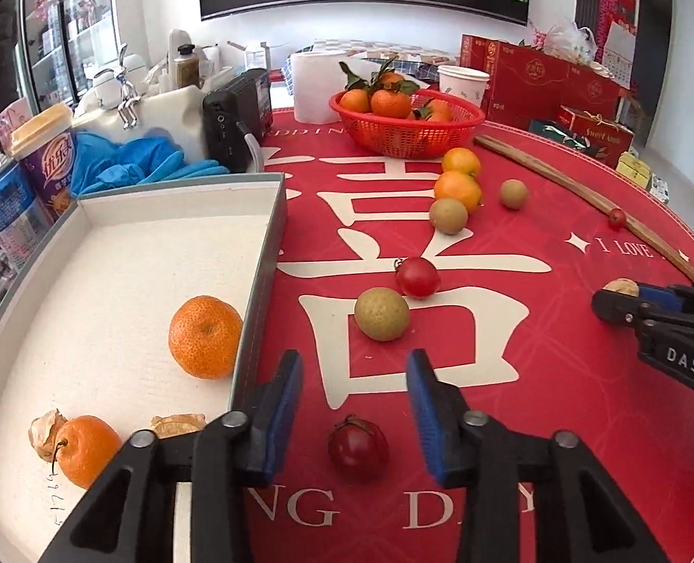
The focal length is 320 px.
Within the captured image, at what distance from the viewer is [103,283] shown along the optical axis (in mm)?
181

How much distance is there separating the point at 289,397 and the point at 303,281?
10.0cm

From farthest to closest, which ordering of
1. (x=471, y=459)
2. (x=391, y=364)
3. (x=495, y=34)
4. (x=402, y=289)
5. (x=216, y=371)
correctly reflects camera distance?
(x=495, y=34), (x=402, y=289), (x=391, y=364), (x=216, y=371), (x=471, y=459)

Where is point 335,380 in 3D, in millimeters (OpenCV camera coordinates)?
(-5, 46, 142)

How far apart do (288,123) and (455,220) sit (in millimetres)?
304

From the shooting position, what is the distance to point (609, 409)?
11.6cm

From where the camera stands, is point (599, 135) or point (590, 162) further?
point (599, 135)

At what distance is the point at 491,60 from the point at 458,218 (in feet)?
4.447

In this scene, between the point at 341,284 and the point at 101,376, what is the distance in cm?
15.3

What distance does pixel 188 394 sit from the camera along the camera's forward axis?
5.19 inches

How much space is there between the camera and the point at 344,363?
0.148 m

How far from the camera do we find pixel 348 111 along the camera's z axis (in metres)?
0.267

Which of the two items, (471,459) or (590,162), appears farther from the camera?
(590,162)

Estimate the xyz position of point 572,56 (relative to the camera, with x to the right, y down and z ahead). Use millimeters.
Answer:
(1072, -1078, 929)

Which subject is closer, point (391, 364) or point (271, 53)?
point (391, 364)

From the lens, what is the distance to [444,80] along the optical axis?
1.118 feet

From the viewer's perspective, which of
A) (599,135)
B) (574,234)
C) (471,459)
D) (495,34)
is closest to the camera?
(471,459)

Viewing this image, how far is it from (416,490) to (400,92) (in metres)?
0.318

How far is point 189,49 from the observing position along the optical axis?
198 mm

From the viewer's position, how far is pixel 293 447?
0.120 m

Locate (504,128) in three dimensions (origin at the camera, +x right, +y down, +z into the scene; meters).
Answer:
(0.240, -0.234, 0.401)

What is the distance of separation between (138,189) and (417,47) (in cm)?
175.8

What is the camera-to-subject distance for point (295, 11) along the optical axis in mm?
1227
